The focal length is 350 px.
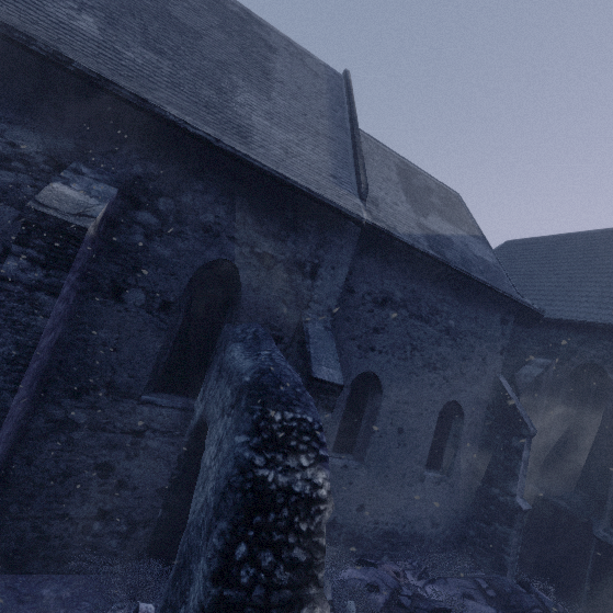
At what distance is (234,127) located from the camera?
21.5ft

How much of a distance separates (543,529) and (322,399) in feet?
27.6

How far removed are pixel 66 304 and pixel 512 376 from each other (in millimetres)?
11383

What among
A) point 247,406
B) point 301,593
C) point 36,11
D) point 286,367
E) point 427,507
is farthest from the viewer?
point 427,507

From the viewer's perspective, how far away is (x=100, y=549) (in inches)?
232

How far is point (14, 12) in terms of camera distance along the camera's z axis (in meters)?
5.11

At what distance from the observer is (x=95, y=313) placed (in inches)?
223

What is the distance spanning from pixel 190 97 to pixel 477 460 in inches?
436

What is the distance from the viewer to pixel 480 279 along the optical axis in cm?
866

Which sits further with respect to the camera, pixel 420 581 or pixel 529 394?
pixel 529 394

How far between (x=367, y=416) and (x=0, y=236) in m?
7.60

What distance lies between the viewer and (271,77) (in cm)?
864

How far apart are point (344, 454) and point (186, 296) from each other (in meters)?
5.05

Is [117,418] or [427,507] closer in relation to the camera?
[117,418]

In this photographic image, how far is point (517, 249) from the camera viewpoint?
16067 mm

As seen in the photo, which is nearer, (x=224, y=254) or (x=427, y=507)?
(x=224, y=254)

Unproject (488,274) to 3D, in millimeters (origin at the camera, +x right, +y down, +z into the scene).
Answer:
(5245, -933, 9781)

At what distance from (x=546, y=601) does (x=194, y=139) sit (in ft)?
38.8

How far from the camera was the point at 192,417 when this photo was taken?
20.8ft

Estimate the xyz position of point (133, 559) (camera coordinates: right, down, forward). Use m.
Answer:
(-2.80, 4.11, 6.09)

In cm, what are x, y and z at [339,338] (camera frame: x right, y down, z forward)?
(75, 69, 782)

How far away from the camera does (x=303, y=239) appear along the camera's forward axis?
6974 mm

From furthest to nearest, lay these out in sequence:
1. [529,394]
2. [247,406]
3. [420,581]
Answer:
[529,394], [420,581], [247,406]
